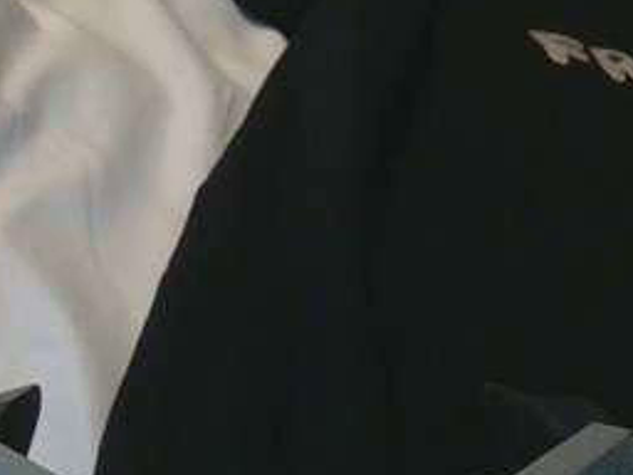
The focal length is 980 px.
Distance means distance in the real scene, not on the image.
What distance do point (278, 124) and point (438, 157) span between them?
0.078 meters

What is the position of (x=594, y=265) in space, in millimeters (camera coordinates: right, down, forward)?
(115, 11, 425)

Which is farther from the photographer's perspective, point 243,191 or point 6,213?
point 243,191

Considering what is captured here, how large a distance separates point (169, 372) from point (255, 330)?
37 millimetres

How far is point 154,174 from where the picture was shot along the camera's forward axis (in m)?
0.379

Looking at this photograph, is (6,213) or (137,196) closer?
(6,213)

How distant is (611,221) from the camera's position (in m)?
0.456

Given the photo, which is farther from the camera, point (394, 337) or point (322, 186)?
point (322, 186)

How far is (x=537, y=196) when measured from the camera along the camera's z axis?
1.467 ft

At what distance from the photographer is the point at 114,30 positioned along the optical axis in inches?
17.27

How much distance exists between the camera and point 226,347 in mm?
313

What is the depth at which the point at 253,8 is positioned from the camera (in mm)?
497

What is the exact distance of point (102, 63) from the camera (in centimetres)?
41.3

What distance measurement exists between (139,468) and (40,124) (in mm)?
155

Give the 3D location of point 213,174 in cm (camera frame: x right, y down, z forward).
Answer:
(-4.1, -2.5, 38.0)

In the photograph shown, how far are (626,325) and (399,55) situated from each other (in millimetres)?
161

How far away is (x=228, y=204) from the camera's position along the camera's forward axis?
1.195ft

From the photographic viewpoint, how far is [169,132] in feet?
1.316

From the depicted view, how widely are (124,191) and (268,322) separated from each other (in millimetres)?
81

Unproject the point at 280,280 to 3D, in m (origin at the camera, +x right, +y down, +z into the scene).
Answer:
(-0.013, 0.015, 0.342)

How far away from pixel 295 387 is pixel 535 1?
39.1 cm
